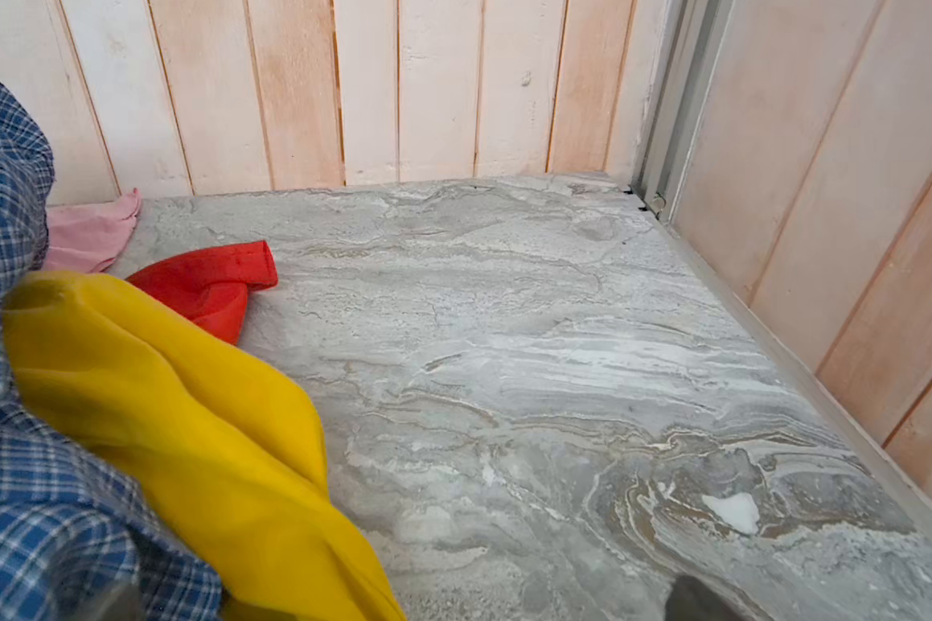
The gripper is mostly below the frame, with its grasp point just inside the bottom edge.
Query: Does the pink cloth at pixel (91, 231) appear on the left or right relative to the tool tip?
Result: left
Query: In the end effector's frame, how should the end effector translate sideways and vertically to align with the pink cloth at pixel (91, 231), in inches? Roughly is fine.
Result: left 9 in and down 2 in
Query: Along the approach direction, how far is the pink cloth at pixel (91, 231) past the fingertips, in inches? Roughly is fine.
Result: 13 in
